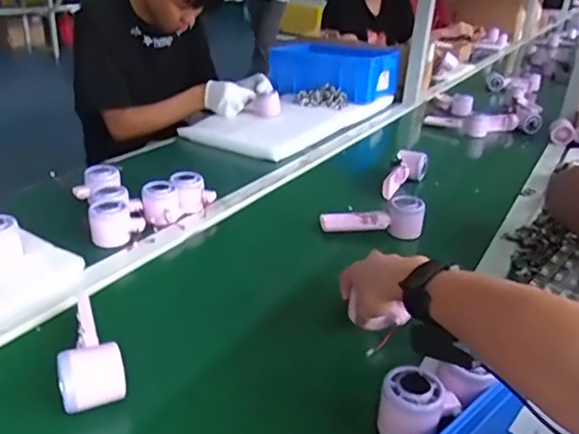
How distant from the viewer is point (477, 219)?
111.0cm

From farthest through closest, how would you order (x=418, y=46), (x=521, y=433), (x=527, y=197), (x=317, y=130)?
(x=418, y=46) > (x=317, y=130) > (x=527, y=197) > (x=521, y=433)

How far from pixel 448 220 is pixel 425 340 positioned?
2.204 ft

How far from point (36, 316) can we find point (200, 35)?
121.7 centimetres

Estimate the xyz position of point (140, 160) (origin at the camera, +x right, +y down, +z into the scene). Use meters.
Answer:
(-0.344, -0.131, 1.242)

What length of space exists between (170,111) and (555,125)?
1.070m

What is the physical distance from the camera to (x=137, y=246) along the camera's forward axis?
0.795m

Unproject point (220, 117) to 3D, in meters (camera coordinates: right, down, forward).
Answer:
(-0.176, -0.255, 1.381)

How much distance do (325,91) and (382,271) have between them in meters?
1.095

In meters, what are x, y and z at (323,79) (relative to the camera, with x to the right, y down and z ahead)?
(0.100, -0.408, 1.597)

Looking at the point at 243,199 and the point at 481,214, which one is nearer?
the point at 243,199

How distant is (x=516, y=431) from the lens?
50.7 centimetres

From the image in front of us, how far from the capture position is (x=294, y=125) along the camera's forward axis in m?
1.438

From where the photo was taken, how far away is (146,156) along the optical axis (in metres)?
1.245

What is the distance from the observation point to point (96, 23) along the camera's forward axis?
55.09 inches

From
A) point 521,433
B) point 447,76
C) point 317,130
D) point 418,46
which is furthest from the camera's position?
point 447,76

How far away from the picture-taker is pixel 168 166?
123.5cm

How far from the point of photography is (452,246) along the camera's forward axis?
3.730 feet

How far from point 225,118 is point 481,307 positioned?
1.104 m

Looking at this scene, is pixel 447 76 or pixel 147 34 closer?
pixel 147 34

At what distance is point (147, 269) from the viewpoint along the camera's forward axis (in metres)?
0.904

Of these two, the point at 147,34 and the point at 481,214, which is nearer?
the point at 481,214

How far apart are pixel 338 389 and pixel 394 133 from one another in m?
1.167
